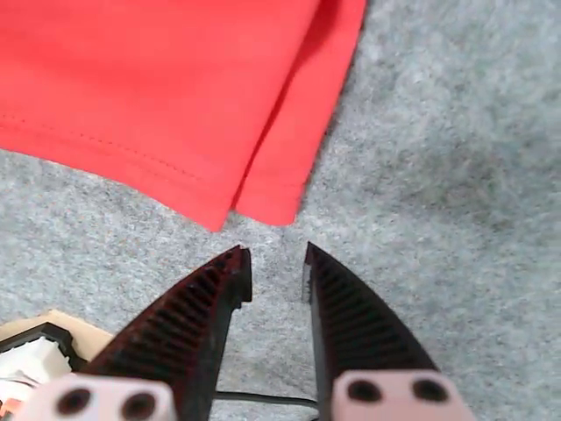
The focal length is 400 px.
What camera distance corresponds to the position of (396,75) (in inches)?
4.46

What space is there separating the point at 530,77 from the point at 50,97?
0.153 meters

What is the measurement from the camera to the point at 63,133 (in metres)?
0.148

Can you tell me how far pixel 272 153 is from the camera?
138 millimetres

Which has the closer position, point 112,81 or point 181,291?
point 181,291

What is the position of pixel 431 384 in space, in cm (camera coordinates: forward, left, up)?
(7.7, -3.0, -3.4)

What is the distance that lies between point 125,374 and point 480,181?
4.47 inches

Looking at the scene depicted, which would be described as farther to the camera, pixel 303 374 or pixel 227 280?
pixel 303 374

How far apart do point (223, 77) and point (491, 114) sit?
8.1cm

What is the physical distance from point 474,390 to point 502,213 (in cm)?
10.4

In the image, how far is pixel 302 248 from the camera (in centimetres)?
15.8

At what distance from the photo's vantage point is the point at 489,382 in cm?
18.3

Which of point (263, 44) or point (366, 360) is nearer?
point (366, 360)

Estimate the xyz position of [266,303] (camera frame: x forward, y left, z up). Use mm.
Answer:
(182, 4, -45)

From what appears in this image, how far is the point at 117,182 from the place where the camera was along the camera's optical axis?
15.7 centimetres

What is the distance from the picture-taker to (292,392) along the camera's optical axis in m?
0.220

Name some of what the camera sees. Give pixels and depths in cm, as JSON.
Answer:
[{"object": "counter", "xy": [456, 132], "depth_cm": 11.9}]

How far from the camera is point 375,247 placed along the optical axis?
0.495ft
